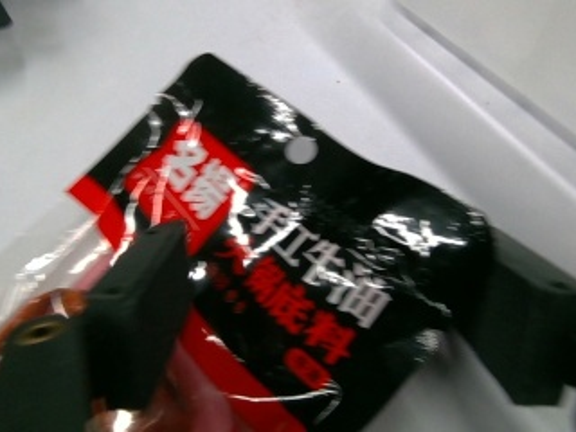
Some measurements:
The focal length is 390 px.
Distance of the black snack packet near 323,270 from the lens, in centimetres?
8.6 cm
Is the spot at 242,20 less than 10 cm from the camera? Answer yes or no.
No
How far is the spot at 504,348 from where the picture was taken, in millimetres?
73 mm
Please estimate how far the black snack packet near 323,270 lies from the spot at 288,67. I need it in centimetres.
10.5 cm
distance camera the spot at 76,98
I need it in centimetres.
18.5 cm
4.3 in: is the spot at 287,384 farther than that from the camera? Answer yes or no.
No
